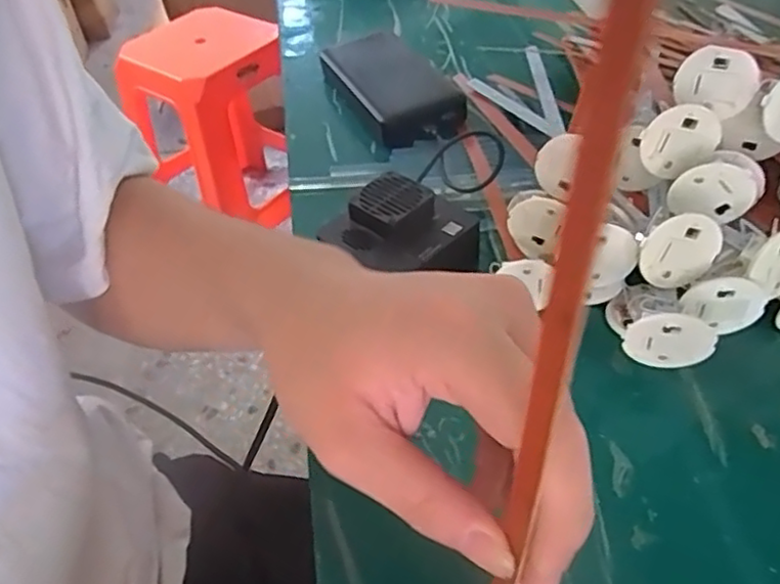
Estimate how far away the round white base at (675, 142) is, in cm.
34.0
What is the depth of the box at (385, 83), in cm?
56.1
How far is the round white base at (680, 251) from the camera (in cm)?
31.6
